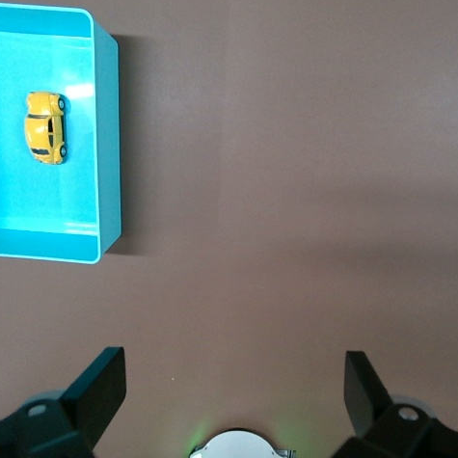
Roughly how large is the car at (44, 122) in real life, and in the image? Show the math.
Actual size ≈ 10.3 cm
Edges: (43, 91), (46, 163)
Size in the image = √((46 − 43)² + (163 − 91)²) = 72 px
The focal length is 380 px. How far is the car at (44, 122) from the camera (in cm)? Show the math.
Distance = focal length × actual size ÷ size in the image = 380 × 10.3 ÷ 72 = 54.4 cm
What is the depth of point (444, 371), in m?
0.658
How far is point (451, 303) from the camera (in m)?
0.625
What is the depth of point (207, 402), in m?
0.686
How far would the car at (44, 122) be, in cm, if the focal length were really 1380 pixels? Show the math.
Distance = focal length × actual size ÷ size in the image = 1380 × 10.3 ÷ 72 = 197.4 cm
